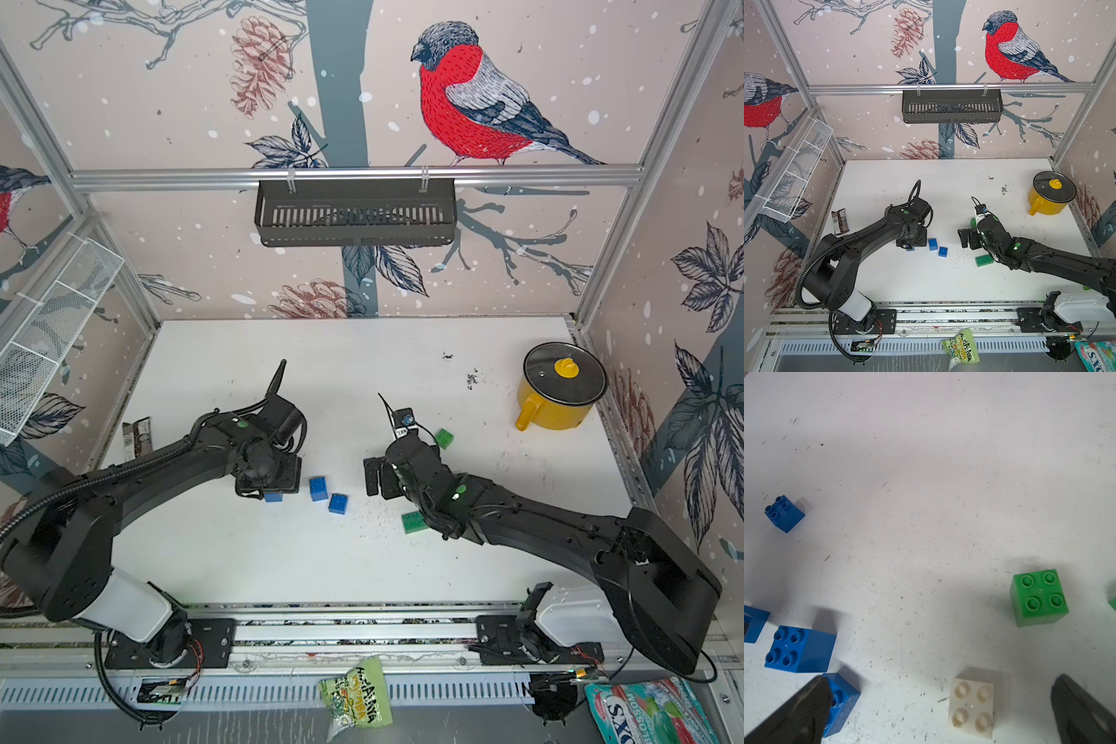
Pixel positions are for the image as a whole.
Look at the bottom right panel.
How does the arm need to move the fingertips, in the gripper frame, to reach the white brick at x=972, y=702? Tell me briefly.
2.1 centimetres right, 7.2 centimetres down and 4.0 centimetres forward.
